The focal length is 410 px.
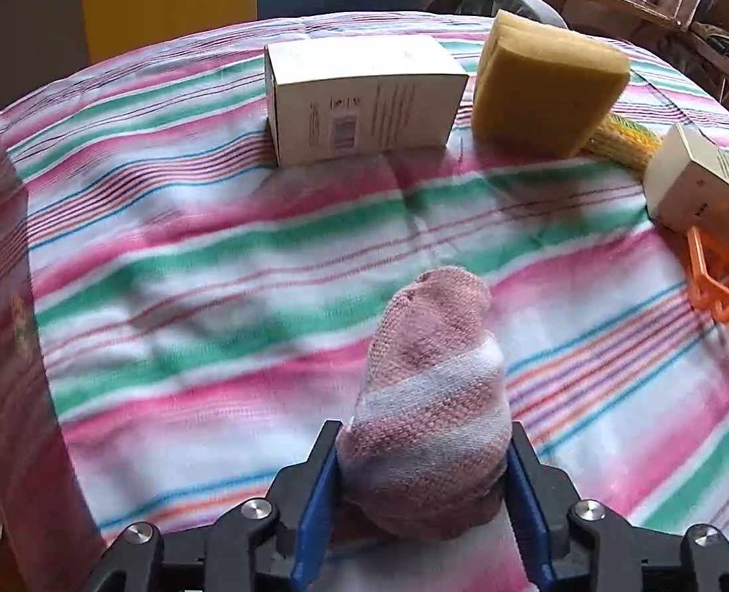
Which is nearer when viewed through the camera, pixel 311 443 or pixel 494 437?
pixel 494 437

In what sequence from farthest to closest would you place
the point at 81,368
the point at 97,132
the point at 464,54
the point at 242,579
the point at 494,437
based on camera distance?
the point at 464,54 → the point at 97,132 → the point at 81,368 → the point at 494,437 → the point at 242,579

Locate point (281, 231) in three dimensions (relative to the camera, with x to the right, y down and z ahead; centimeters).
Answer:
(-3.7, -2.8, 17.7)

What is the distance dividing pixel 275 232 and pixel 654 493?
0.191 meters

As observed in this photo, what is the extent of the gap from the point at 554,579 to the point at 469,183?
0.187 m

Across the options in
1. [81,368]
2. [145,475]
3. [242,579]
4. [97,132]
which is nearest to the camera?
[242,579]

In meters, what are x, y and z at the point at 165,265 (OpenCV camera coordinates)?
(-0.086, -0.014, 0.160)

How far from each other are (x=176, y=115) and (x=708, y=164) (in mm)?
325

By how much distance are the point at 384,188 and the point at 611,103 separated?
0.440 feet

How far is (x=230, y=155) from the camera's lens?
0.206 m

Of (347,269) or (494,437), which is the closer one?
(494,437)

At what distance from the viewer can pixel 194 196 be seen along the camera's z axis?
186 millimetres

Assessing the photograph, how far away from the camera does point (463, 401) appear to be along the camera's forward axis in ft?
0.293

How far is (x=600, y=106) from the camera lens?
177 mm

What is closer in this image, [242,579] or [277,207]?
[242,579]

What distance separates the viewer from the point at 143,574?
55 millimetres

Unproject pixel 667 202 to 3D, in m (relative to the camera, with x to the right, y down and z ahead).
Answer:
(0.175, -0.060, 0.187)

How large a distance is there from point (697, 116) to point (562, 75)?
1.122 feet

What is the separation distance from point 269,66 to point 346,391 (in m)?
0.157

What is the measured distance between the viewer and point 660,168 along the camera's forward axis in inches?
7.78

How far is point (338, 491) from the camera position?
10.1 cm

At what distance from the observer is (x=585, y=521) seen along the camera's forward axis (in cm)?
6.4

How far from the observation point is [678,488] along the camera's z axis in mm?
113
